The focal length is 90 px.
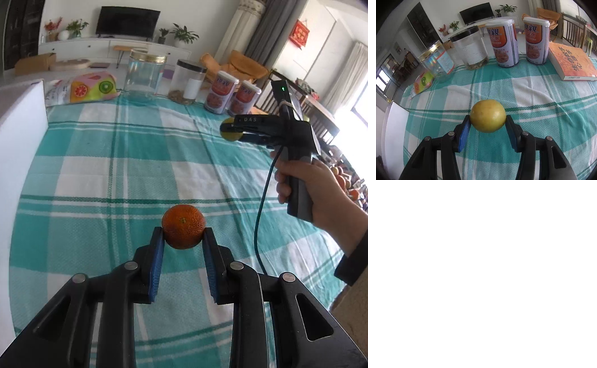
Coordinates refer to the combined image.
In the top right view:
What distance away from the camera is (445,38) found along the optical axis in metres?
1.976

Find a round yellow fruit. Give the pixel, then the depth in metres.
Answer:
(488, 116), 0.092 metres

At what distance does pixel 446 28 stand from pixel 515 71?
2910mm

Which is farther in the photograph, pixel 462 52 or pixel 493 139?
pixel 462 52

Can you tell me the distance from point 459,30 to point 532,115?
8.734ft

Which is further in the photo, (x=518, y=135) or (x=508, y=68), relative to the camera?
(x=508, y=68)

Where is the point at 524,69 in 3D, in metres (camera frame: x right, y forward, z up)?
(0.091, 0.192, 0.065)

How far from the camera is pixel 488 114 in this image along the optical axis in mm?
92

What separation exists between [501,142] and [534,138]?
0.076 m

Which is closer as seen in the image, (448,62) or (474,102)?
(474,102)

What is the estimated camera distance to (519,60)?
0.212 metres

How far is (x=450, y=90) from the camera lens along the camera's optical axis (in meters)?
0.225

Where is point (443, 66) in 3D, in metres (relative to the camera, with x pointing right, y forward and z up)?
(-0.137, 0.224, 0.088)

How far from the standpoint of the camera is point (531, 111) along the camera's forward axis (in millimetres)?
135

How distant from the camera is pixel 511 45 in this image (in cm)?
15.3

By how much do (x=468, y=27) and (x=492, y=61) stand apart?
237.4 cm

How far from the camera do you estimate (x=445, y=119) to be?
0.179 m

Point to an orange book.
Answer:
(572, 60)

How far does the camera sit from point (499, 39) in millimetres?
145
